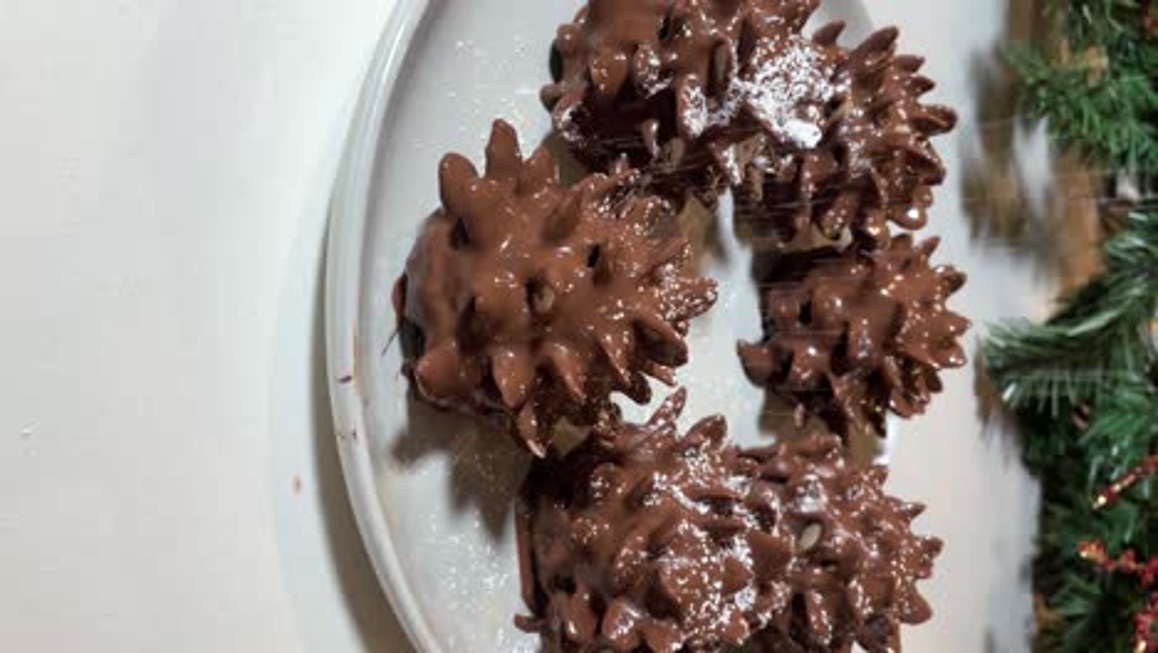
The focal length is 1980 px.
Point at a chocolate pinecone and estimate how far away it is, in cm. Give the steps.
Pixel: (543, 293)
Endpoints: (397, 288), (713, 300)
Span in pixels = √((713 − 397)² + (300 − 288)²) = 316 px
True span ≈ 6.5 cm
Distance from the camera = focal length × true span ÷ span in pixels = 1980 × 6.5 ÷ 316 = 40.7 cm
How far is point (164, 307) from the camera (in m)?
0.385
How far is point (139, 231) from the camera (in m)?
0.380
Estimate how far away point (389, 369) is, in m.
0.407
